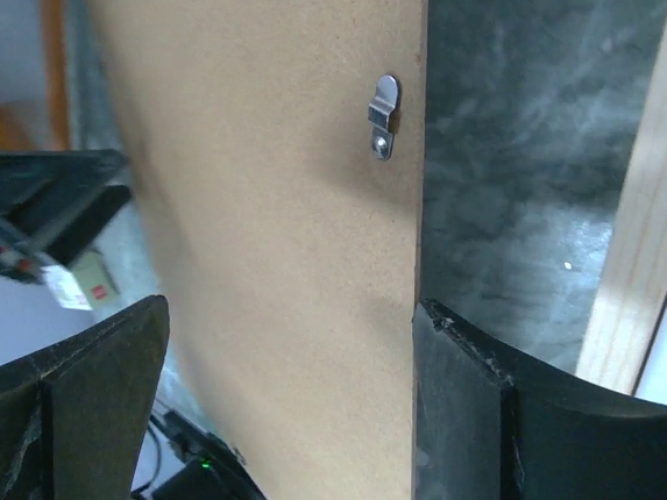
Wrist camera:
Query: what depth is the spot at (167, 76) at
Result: It's roughly 28.4 cm from the lens.
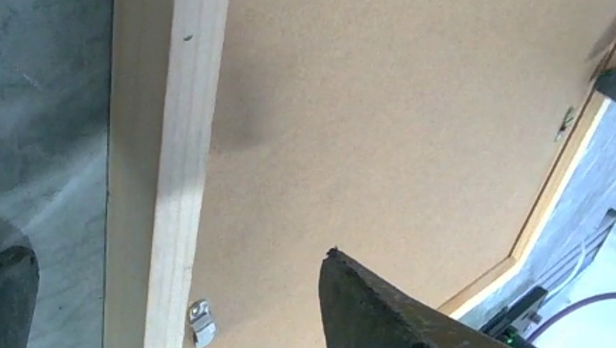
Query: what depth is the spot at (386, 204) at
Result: It's roughly 25.5 cm from the lens.
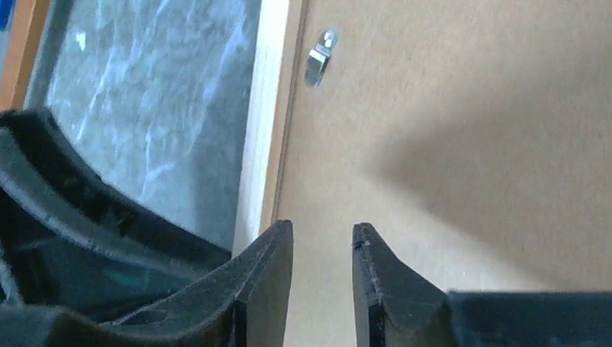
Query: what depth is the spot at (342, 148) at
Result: It's roughly 18.1 cm from the lens.
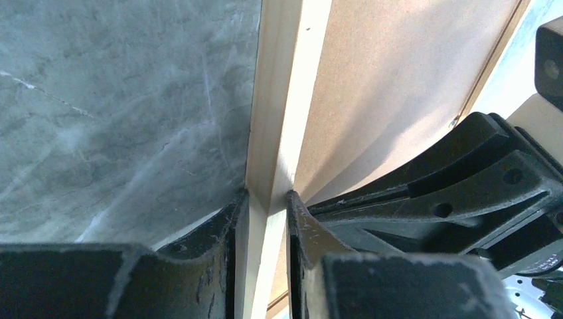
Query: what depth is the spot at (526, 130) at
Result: It's roughly 15.3 cm from the lens.
